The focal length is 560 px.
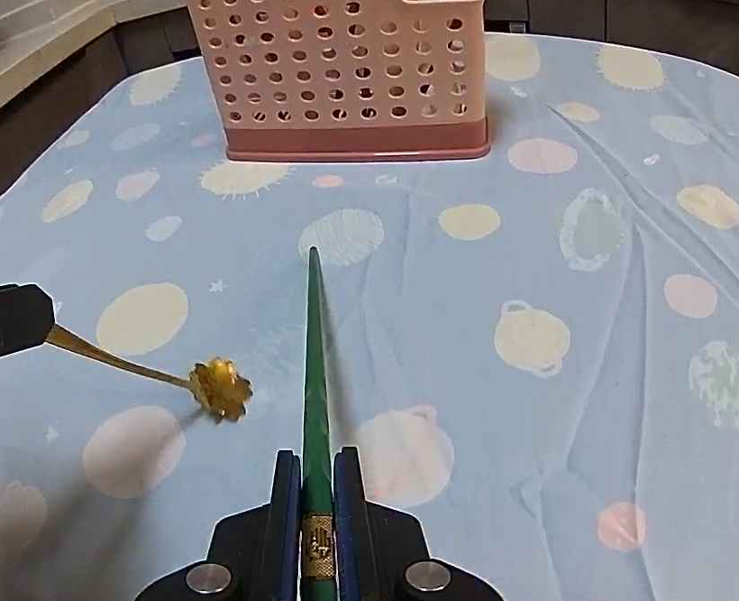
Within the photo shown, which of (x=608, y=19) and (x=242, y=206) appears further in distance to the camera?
(x=608, y=19)

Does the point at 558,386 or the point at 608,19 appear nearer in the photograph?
the point at 558,386

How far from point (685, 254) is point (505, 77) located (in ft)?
0.784

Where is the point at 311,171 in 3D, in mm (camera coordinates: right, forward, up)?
(-37, 358, 85)

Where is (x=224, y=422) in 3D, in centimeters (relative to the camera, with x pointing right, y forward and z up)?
(-6.0, 22.3, -5.1)

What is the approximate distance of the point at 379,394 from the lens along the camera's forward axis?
22.5cm

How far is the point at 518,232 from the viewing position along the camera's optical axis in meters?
0.288

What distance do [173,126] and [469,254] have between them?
0.980 ft

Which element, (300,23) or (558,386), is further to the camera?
(300,23)

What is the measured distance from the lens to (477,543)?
0.176 metres

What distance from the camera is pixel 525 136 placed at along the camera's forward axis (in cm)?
36.2

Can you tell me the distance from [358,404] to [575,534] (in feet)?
0.327

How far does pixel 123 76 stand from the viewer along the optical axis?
2.873 feet

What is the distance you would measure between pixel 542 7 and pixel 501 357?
702 mm

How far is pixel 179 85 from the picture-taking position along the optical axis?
0.493m

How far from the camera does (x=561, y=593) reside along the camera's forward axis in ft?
0.519

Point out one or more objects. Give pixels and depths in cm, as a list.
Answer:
- perforated holder (344,60): 31.6 cm
- tablecloth (678,357): 21.9 cm
- cloth (633,357): 22.2 cm

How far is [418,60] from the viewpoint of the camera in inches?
12.26
